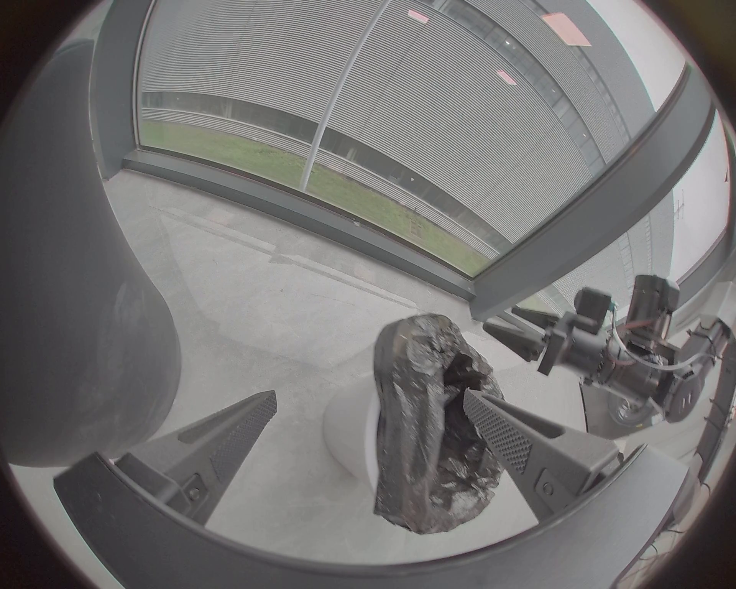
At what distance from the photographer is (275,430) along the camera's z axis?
0.29 meters

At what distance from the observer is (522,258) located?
54.2cm

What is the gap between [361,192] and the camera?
0.50 m

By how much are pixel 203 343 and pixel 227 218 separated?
0.34 m

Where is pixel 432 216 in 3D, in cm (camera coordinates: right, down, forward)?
(18.6, -22.7, 54.0)

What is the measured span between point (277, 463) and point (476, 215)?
2.453ft

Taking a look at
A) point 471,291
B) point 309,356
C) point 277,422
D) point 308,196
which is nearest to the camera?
point 277,422

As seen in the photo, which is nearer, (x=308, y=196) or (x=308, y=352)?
(x=308, y=352)

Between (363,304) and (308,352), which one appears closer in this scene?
(308,352)

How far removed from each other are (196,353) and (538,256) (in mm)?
889

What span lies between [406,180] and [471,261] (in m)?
0.38

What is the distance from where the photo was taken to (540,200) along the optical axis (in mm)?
425

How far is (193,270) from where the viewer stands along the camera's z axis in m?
0.35

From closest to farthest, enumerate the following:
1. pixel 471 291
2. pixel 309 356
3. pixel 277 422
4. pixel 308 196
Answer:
1. pixel 277 422
2. pixel 309 356
3. pixel 308 196
4. pixel 471 291

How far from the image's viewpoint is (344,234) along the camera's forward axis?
549 millimetres

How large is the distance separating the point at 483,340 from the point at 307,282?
2.183 feet

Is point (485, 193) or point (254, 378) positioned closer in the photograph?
point (254, 378)

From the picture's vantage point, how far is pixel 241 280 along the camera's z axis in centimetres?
39.7

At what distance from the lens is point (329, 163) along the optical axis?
0.44m

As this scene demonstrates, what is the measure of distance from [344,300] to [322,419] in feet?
0.92

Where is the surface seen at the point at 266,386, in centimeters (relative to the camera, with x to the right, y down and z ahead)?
(-18.8, 17.0, 32.6)

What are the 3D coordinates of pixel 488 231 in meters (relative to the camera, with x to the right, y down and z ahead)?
(0.372, -0.198, 0.547)

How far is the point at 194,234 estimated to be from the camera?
384 mm
